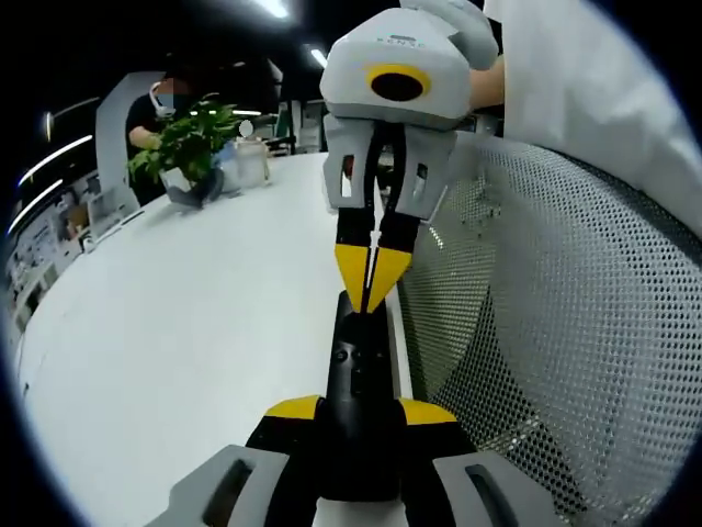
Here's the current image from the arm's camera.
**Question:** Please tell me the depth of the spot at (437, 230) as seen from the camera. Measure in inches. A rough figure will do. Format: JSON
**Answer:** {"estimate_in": 9}

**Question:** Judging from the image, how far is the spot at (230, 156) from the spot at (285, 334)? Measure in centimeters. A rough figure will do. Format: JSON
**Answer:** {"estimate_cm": 58}

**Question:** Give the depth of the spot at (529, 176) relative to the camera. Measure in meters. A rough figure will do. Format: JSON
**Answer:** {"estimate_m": 0.14}

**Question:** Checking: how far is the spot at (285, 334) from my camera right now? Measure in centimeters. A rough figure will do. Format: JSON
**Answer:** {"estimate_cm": 17}

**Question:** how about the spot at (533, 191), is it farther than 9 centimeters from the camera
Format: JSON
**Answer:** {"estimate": true}

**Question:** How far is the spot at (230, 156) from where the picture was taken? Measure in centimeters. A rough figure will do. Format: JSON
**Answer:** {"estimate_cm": 49}

